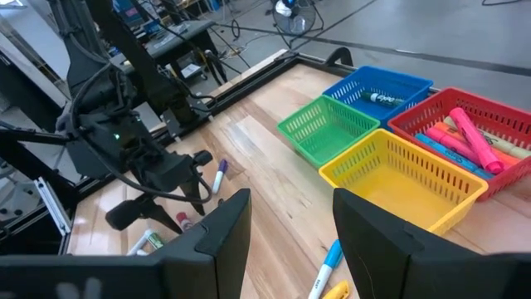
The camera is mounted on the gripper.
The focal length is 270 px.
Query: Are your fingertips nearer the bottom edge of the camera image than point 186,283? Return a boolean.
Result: False
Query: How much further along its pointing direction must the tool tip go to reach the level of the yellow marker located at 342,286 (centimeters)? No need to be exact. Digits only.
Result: 13
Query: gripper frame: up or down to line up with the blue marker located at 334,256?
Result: down
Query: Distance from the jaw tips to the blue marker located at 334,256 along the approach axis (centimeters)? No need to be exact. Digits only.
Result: 16
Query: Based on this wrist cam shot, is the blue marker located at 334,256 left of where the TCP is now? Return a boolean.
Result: False
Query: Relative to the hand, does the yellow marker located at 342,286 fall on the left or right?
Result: right
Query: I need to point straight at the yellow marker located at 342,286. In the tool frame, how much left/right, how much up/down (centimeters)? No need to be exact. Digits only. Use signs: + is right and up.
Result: (7, -19)
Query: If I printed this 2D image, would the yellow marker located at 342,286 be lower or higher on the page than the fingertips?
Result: Lower
